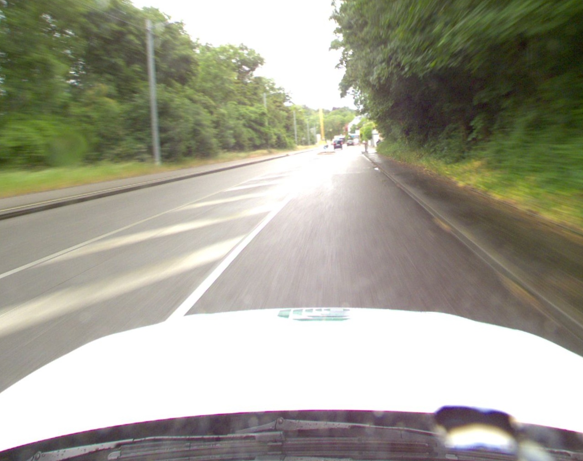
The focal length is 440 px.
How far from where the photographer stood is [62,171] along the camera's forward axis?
58.9ft

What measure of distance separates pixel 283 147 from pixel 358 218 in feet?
220

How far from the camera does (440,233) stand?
7432 mm

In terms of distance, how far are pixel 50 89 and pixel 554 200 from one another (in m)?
22.4

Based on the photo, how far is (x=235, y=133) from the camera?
4582 centimetres

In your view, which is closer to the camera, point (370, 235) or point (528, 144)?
point (370, 235)

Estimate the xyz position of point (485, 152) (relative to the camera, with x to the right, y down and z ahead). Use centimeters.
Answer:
(633, -249, 1402)

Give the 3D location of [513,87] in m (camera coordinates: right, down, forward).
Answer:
(6.56, -4.11, 12.29)

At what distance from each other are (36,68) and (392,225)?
22802 mm

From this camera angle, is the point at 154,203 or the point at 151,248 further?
the point at 154,203

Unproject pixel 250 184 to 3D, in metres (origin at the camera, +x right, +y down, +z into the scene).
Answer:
(-1.52, -1.75, 16.72)

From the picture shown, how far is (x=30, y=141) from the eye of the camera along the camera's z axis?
1877 cm

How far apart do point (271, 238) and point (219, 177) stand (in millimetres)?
13754

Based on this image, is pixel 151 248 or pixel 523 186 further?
pixel 523 186

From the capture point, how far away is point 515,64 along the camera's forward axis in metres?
10.5

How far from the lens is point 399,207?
10.1m

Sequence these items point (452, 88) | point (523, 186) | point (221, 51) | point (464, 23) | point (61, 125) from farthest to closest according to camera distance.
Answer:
point (221, 51) → point (61, 125) → point (452, 88) → point (523, 186) → point (464, 23)

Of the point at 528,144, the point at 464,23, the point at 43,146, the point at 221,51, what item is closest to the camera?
the point at 464,23

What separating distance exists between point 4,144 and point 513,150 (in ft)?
61.7

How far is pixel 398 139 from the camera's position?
32.9 metres

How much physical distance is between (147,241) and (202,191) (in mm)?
8013

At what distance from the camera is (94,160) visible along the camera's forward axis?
77.6 feet

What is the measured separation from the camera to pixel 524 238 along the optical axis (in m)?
6.12
